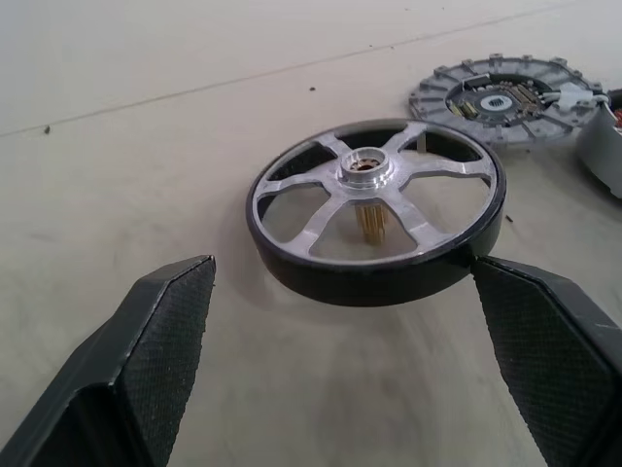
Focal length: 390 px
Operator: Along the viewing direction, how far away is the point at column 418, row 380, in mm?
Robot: About 113 mm.
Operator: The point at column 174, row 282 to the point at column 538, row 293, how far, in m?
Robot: About 0.071 m.
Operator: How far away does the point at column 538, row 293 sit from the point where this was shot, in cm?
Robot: About 7.1 cm.
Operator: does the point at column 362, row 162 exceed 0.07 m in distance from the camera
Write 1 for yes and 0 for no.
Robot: 1
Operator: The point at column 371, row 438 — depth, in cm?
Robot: About 10.2 cm.
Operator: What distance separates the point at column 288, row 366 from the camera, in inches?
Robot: About 4.5 in.
